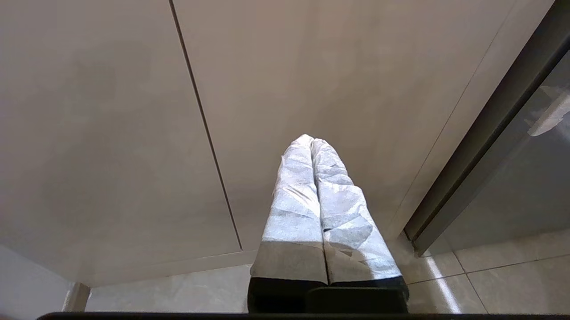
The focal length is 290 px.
depth check: point x=88, y=47 vs point x=507, y=167, which is farther point x=507, y=167
Say whether the spot @ x=490, y=285 is located less than 200 centimeters from the camera that shot this. Return a boolean. true
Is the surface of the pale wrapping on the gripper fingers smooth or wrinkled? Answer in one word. Wrinkled
For this image, determine the depth of point x=536, y=146. (Unit: centimeters) approximately 55.0 centimeters
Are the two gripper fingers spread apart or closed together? The two fingers are closed together.
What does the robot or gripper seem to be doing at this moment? It is facing a large plain panel with nothing visible in its grip, so the exact task isn't clear.
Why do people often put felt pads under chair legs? Felt pads help keep chair legs from scratching the floor and make them quieter to move.
